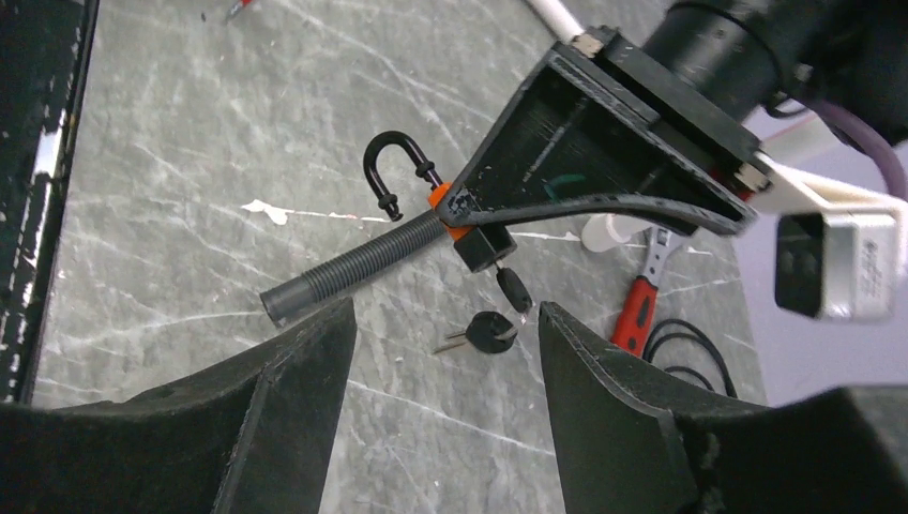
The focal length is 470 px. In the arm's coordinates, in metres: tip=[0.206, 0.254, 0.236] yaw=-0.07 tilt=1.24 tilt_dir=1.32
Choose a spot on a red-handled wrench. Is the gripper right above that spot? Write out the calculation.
Red-handled wrench: pixel (635, 320)
Where the gripper would land: (315, 369)
Offset right in the image ≈ 0.315 m
Offset up in the image ≈ 0.061 m
Image right, in the arm's axes = (cos(yaw), sin(yaw)) = (cos(-0.07), sin(-0.07)) = (0.998, -0.070)
Image up, in the arm's axes = (-sin(yaw), cos(yaw)) = (0.070, 0.998)
Move = offset right × image right + offset up × image up = 0.315 × (0.998, -0.070) + 0.061 × (0.070, 0.998) = (0.319, 0.039) m
New position = tip + move = (0.206, 0.254) + (0.319, 0.039) = (0.525, 0.293) m
Length of the move = √(0.319² + 0.039²) = 0.321 m
Lined up (within 0.02 m)? 0.321 ≥ 0.02, so no
